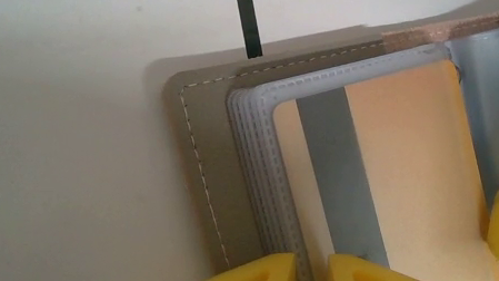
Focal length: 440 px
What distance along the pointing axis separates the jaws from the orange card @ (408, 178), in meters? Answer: 0.019 meters
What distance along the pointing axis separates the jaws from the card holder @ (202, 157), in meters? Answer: 0.013 meters
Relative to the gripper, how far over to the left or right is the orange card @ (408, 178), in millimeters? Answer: 23 millimeters to the right
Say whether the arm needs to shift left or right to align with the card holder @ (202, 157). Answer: Left
